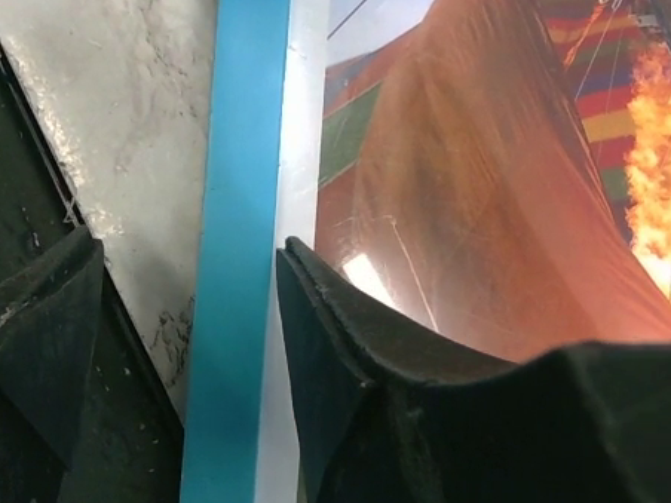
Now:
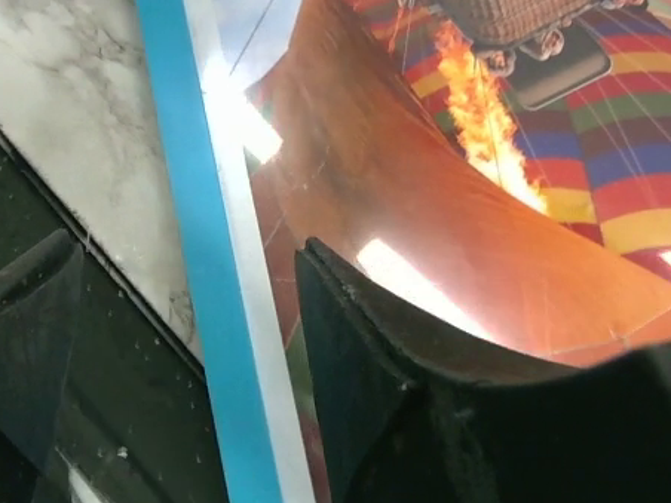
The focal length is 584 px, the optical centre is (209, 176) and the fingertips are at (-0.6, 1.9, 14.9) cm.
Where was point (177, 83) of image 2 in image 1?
[254, 25]
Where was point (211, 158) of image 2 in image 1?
[275, 142]
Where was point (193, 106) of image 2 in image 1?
[269, 62]
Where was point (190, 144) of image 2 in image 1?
[250, 115]
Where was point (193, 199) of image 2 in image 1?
[234, 193]
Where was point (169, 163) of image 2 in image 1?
[214, 133]
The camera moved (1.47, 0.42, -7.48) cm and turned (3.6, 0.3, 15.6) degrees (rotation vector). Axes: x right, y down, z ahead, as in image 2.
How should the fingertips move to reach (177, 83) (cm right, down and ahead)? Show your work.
In image 1: (254, 25)
Lens distortion: small
Without the rotation = (254, 25) rotated by (-3.6, -0.3, -15.6) degrees = (214, 57)
Shift in x = 214 - 177 = 37 px
Pixels from centre = 214 - 209 = 5 px
Depth = (focal length × move right - pixels from centre × move ahead) / shift = (584 × 1.47 - 5 × (-7.48)) / 37 = (858.48 - (-37.4)) / 37 = 895.88 / 37 = 24.2 cm
Right of the camera = (x - centre x) × depth / focal length = (177 - 209) × 24.2 / 584 = -1.3 cm
Down from the camera = (y - centre y) × depth / focal length = (83 - 176) × 24.2 / 584 = -3.9 cm
Offset = (right, down, depth) - fingertips = (-1.3, -3.9, 24.2) - (-0.6, 1.9, 14.9) = (-0.7, -5.8, 9.3) cm
If I closed now, would that point be between the fingertips? no
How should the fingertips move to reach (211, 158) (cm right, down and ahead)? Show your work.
In image 1: (275, 142)
Lens distortion: small
Without the rotation = (275, 142) rotated by (-3.6, -0.3, -15.6) degrees = (265, 162)
Shift in x = 265 - 211 = 54 px
Pixels from centre = 265 - 209 = 56 px
Depth = (focal length × move right - pixels from centre × move ahead) / shift = (584 × 1.47 - 56 × (-7.48)) / 54 = (858.48 - (-418.88)) / 54 = 1277.36 / 54 = 23.7 cm
Right of the camera = (x - centre x) × depth / focal length = (211 - 209) × 23.7 / 584 = 0.1 cm
Down from the camera = (y - centre y) × depth / focal length = (158 - 176) × 23.7 / 584 = -0.7 cm
Offset = (right, down, depth) - fingertips = (0.1, -0.7, 23.7) - (-0.6, 1.9, 14.9) = (0.7, -2.6, 8.8) cm
If I closed now, would that point be between the fingertips? no
